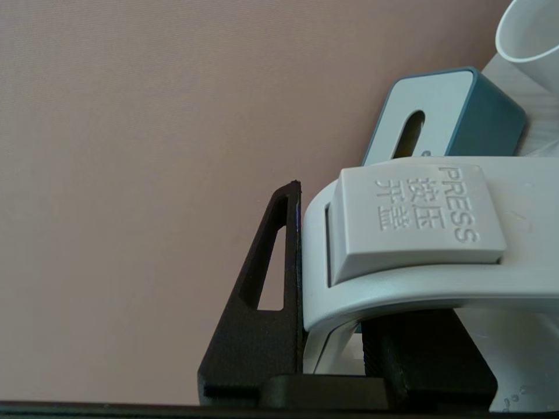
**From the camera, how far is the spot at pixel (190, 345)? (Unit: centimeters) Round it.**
Roughly 49 centimeters.

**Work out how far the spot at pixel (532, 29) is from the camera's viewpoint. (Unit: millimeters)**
Estimated at 311 millimeters.

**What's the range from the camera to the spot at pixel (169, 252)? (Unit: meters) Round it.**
0.43 meters.

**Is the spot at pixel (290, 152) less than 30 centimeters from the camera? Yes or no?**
No

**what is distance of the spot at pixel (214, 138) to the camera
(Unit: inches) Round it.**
Estimated at 16 inches.

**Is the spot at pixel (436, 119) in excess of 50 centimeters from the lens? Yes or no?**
No

